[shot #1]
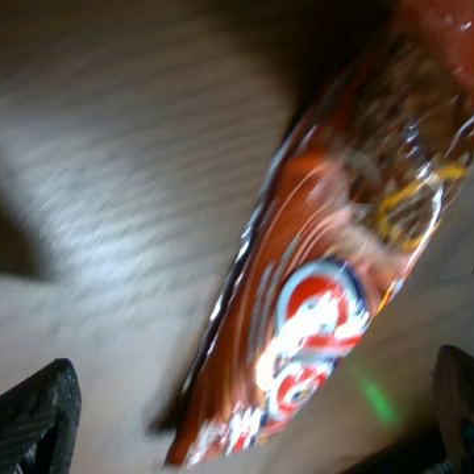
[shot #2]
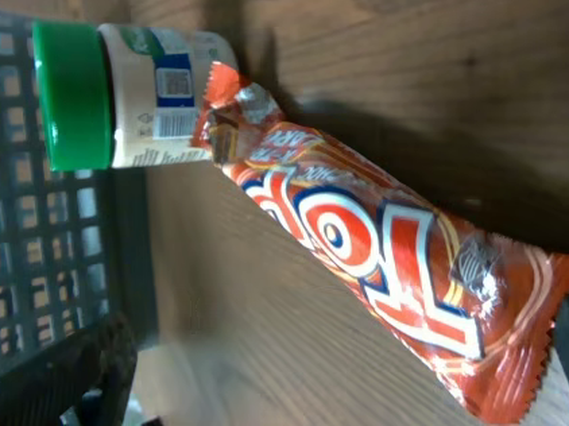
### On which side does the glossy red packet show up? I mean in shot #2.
right

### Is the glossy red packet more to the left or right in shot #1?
right

